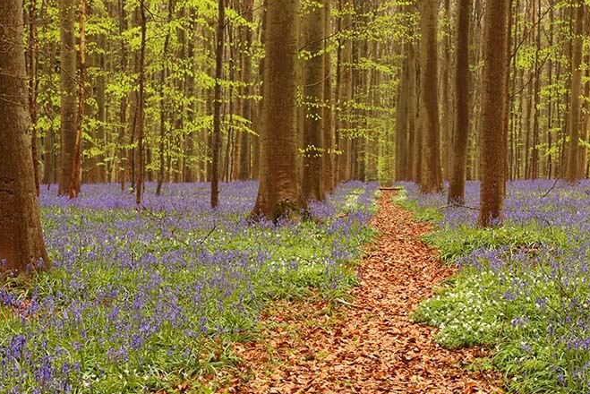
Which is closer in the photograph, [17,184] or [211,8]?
[17,184]

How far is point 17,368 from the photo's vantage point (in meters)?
5.26

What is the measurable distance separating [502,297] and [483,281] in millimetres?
1406

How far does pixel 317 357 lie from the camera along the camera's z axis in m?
7.93

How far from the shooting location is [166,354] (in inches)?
263

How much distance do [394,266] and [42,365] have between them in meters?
9.77

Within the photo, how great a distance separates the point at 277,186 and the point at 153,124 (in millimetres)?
31744

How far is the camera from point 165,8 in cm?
3576

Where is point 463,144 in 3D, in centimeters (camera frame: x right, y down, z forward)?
(567, -172, 2235)

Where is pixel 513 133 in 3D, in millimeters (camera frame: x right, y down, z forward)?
(16574, -4670, 50784)

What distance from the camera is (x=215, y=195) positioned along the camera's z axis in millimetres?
19687

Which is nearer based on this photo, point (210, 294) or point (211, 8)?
point (210, 294)

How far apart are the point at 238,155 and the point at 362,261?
120 ft

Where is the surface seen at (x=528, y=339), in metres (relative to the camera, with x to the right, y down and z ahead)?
(2.70, 1.68, 7.48)

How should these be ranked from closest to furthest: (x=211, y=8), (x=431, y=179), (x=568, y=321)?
1. (x=568, y=321)
2. (x=211, y=8)
3. (x=431, y=179)

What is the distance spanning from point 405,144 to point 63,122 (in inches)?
1208

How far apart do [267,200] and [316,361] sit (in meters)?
8.70

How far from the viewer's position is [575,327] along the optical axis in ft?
24.1

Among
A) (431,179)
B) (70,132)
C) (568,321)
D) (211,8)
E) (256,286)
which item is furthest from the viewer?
(431,179)

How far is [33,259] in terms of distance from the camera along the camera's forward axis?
343 inches

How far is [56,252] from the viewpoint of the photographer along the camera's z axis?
1001 centimetres

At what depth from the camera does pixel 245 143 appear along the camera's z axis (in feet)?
136

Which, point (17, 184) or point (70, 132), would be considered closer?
point (17, 184)
